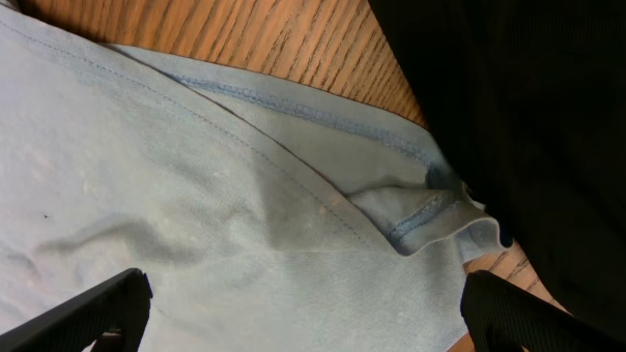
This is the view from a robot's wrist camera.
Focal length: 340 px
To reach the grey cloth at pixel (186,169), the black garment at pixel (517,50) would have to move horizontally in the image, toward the left.
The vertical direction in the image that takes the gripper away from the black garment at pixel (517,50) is down.
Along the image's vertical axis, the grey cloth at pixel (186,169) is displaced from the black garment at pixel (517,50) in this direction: down.
